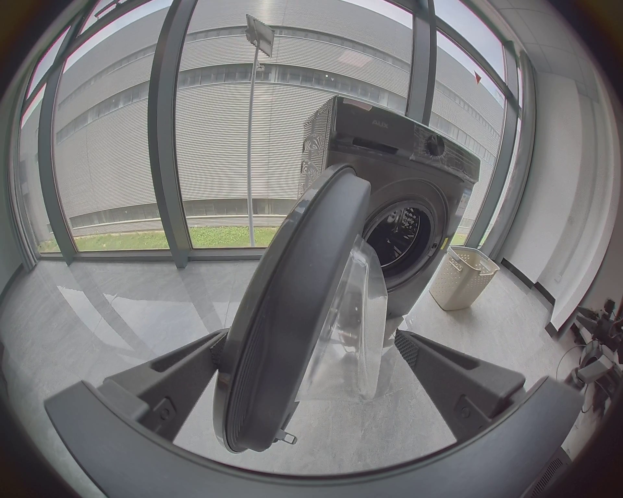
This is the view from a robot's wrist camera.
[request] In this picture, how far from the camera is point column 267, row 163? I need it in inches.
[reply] 35.1 inches.
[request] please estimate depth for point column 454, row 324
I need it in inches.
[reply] 30.4 inches.
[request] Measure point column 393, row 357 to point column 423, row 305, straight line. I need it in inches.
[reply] 18.0 inches.
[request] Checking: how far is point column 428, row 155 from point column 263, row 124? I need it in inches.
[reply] 32.4 inches.
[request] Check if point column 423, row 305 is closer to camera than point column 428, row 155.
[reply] No.
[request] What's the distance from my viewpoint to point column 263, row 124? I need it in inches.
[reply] 30.4 inches.
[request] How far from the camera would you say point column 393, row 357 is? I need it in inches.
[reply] 24.7 inches.
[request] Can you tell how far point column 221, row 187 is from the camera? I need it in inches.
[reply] 35.7 inches.
